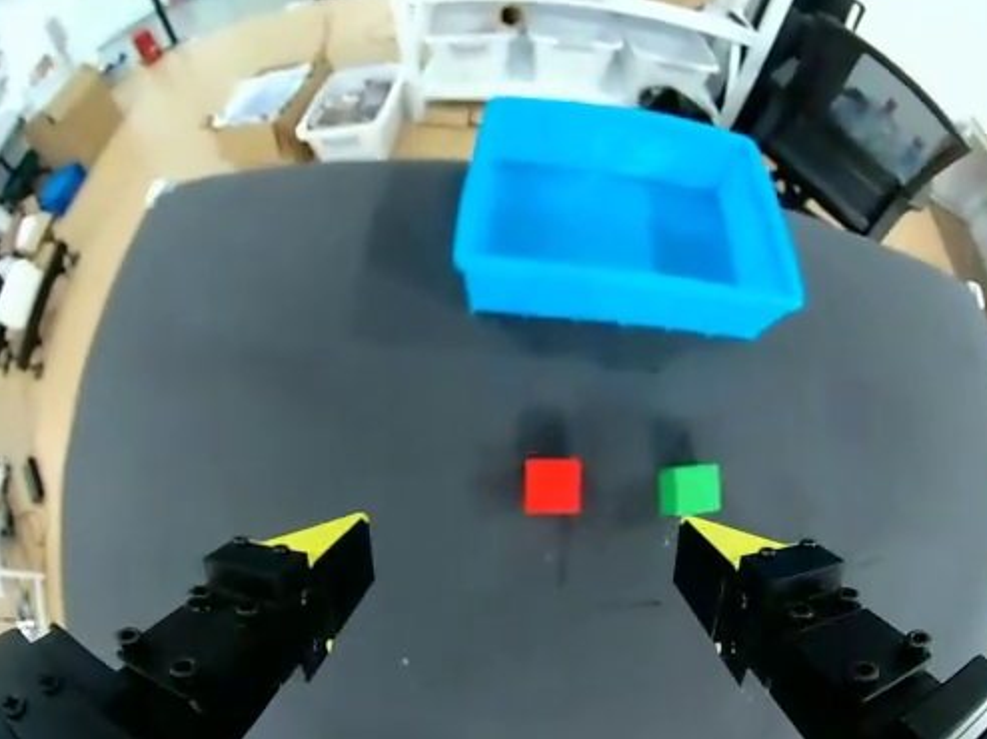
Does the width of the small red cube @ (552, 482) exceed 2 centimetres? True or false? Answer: True.
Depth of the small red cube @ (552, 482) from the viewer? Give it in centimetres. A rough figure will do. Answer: 23 centimetres.
